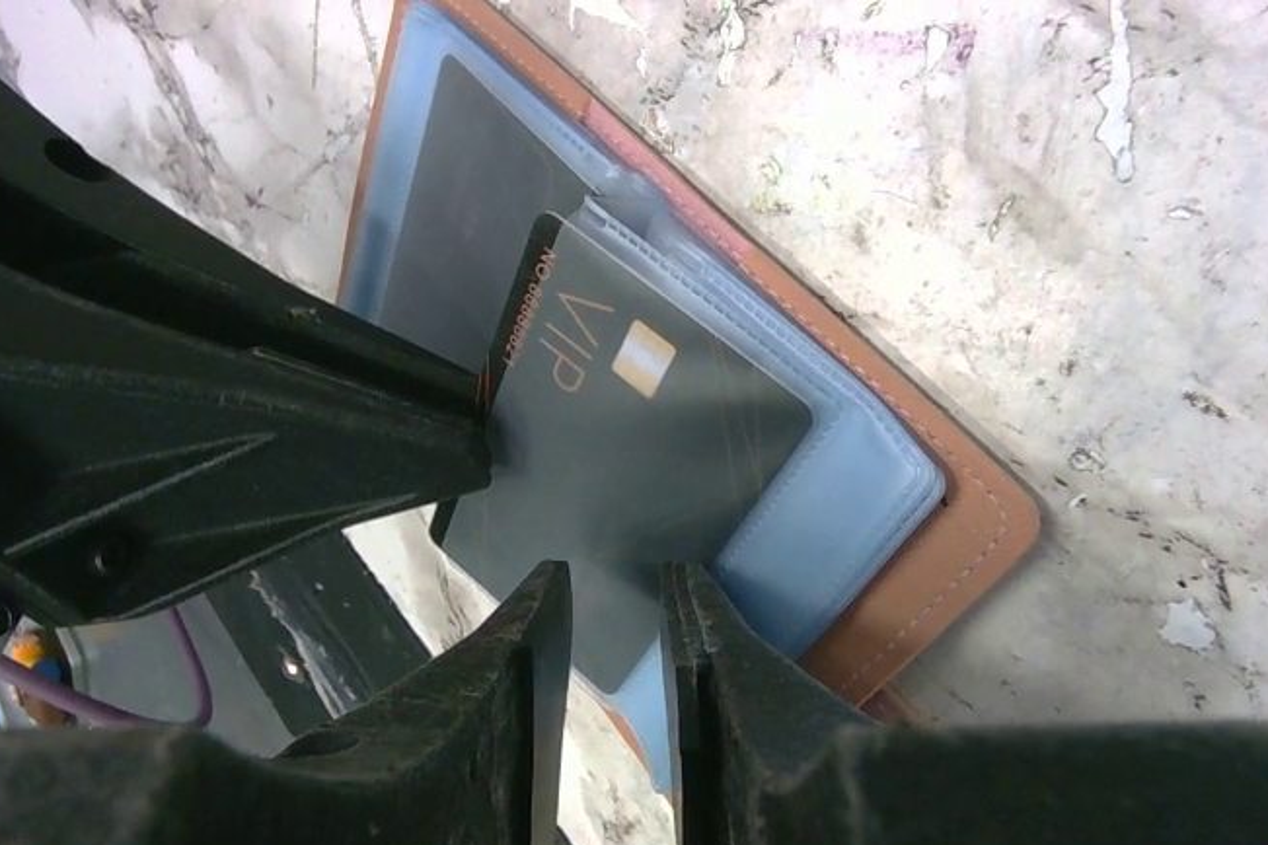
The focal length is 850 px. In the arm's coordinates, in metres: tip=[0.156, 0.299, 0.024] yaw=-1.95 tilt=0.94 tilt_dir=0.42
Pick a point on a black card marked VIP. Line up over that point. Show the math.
Black card marked VIP: at (645, 431)
Where the gripper would land: (640, 569)
Error right in the image ≈ 0.004 m
Error up in the image ≈ 0.026 m
Image right, in the arm's axes = (cos(yaw), sin(yaw)) = (cos(-1.95), sin(-1.95)) = (-0.370, -0.929)
Image up, in the arm's axes = (-sin(yaw), cos(yaw)) = (0.929, -0.370)
Move = error right × image right + error up × image up = 0.004 × (-0.370, -0.929) + 0.026 × (0.929, -0.370) = (0.023, -0.013) m
New position = tip + move = (0.156, 0.299) + (0.023, -0.013) = (0.179, 0.286) m
Distance to move = √(0.023² + (-0.013)²) = 0.026 m
Lined up to begin with (within 0.02 m)? 0.026 ≥ 0.02, so no
